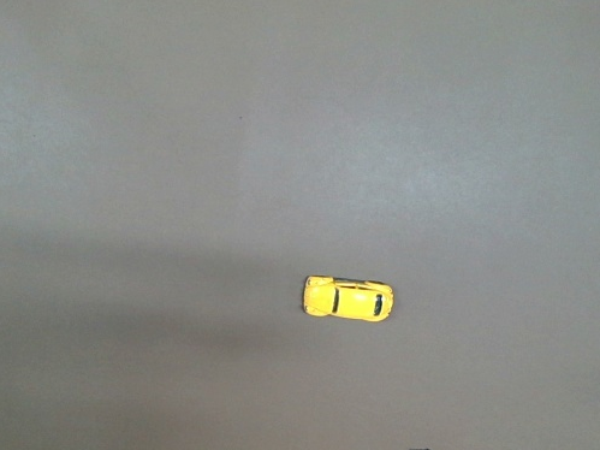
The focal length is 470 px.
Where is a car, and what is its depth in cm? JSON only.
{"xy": [348, 300], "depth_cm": 52.4}
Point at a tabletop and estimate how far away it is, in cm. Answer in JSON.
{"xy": [158, 178], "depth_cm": 55.4}
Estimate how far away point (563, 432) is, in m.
0.588
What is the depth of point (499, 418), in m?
0.588
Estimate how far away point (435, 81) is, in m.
0.525
